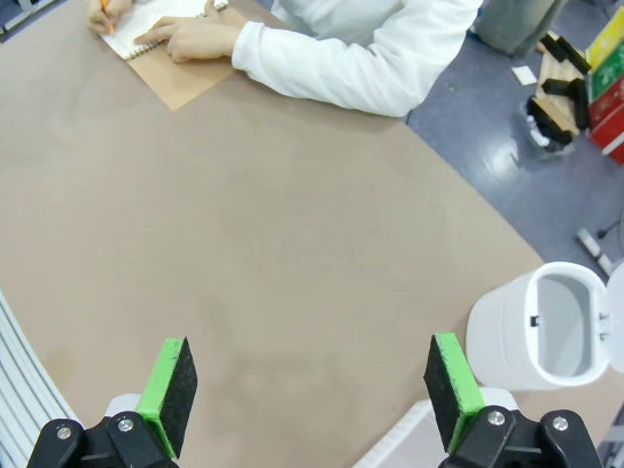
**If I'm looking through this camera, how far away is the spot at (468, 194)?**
~571 mm.

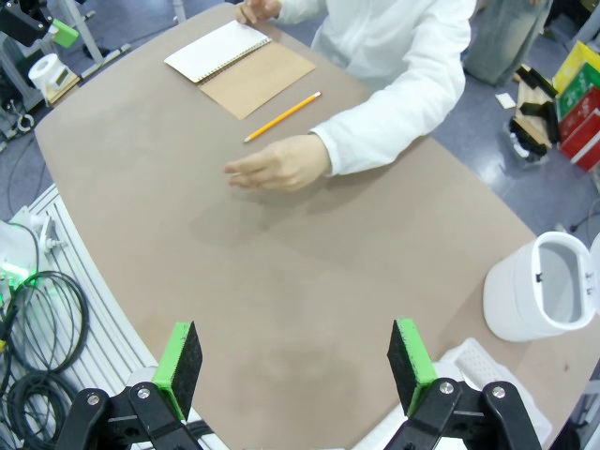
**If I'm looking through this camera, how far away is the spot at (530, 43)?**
~1443 mm.

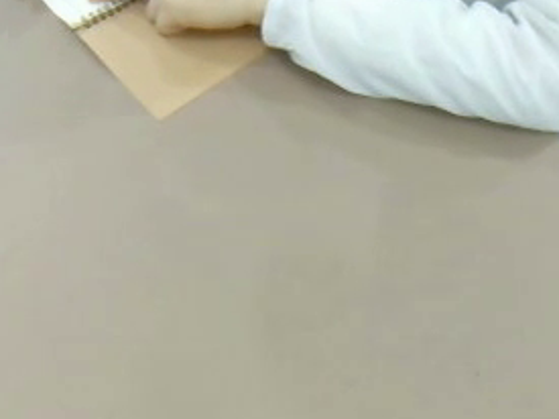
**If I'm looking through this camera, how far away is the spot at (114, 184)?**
~578 mm.

